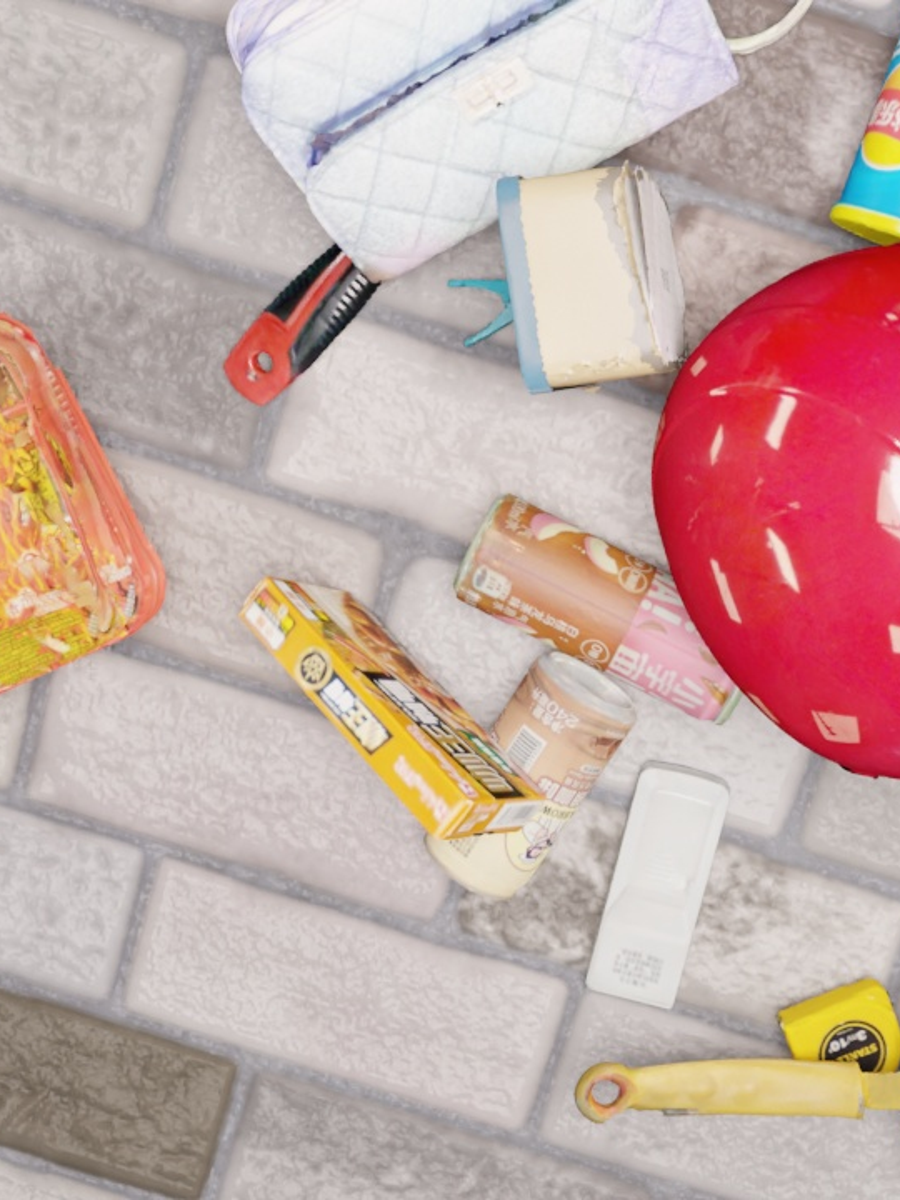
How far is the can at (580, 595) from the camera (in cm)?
74.1
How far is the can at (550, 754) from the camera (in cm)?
75.8
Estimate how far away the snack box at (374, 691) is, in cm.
71.5
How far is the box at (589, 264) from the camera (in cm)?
65.1
